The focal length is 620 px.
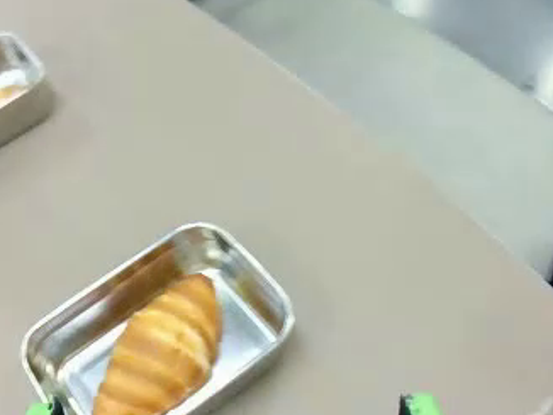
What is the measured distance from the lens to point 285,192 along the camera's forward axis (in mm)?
546

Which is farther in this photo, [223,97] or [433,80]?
[433,80]

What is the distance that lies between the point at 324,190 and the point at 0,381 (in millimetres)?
327

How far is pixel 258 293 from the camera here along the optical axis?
0.461 metres

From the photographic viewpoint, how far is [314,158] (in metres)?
0.562

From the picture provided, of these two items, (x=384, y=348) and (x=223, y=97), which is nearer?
(x=384, y=348)

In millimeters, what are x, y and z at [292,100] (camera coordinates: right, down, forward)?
(18, -106, 608)

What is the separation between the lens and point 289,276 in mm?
496

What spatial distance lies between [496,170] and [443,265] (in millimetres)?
1227

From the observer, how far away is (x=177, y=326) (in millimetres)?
411

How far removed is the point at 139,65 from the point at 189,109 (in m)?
0.104

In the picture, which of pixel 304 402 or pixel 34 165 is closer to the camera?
pixel 304 402

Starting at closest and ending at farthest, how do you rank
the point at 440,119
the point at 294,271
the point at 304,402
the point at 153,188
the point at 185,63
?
the point at 304,402
the point at 294,271
the point at 153,188
the point at 185,63
the point at 440,119

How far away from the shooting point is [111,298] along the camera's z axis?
455 mm

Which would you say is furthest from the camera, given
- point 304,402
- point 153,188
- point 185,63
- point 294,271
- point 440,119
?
point 440,119

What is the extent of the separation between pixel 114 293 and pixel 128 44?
0.369 meters

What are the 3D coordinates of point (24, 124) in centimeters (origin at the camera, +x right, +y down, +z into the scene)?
(-26.7, -9.1, 62.1)

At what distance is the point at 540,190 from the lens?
1.550 meters

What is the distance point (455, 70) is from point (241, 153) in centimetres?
143.8

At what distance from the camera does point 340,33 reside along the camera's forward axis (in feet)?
6.533

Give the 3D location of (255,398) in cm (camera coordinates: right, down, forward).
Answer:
(-1.3, 14.0, 43.9)

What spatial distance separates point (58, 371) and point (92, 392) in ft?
0.109

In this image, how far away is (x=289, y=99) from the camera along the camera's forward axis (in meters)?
0.609
